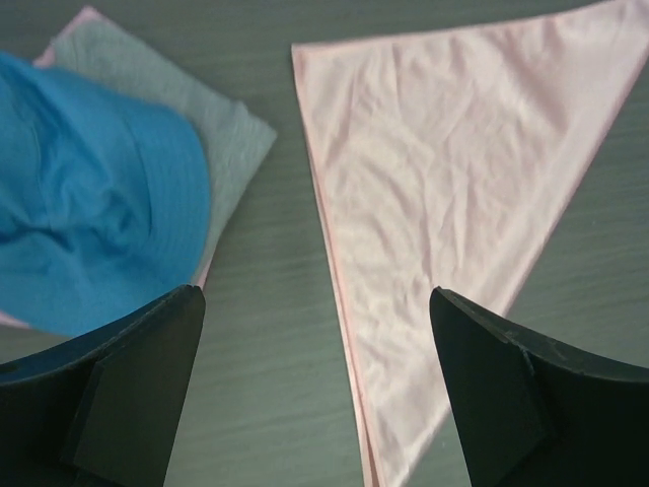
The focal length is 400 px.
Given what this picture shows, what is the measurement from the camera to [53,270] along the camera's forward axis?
31.5cm

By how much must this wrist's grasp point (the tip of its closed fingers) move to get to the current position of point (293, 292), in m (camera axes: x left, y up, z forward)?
(0.028, -0.027, 0.238)

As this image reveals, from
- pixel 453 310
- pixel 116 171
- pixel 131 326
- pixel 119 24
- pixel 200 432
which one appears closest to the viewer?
pixel 131 326

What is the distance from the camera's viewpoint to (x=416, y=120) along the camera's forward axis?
0.418 metres

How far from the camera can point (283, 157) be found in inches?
15.66

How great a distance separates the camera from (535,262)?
1.385 feet

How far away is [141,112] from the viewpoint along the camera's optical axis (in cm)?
31.4

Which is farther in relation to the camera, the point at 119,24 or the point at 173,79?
the point at 119,24

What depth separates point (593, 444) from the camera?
6.2 cm

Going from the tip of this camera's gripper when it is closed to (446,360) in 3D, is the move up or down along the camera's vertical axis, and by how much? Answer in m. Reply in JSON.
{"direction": "down", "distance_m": 0.019}

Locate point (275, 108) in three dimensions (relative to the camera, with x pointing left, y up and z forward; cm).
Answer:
(5.1, 13.9, 40.1)

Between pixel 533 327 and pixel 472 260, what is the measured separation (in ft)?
0.319

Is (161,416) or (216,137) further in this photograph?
(216,137)

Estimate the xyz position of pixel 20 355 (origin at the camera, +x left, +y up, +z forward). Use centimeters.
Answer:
(27.1, -9.8, 35.0)

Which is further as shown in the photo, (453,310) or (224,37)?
(224,37)

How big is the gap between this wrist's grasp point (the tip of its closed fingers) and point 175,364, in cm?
5.4

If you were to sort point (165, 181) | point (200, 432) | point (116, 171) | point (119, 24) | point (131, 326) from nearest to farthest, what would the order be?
point (131, 326)
point (116, 171)
point (165, 181)
point (200, 432)
point (119, 24)

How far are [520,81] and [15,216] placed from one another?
0.488m

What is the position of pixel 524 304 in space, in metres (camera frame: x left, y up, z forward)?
(-0.210, -0.062, 0.416)

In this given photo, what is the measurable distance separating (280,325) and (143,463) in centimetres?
28.5

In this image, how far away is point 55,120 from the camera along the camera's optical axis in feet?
0.927

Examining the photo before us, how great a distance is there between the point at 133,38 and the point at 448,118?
0.322 metres

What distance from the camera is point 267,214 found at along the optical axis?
0.391m

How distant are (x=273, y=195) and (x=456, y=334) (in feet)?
0.977

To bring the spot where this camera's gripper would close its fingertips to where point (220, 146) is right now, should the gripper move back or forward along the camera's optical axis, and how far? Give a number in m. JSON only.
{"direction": "forward", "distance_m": 0.187}

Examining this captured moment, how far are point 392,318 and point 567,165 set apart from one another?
0.846 ft

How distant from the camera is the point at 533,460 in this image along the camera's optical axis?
78 millimetres
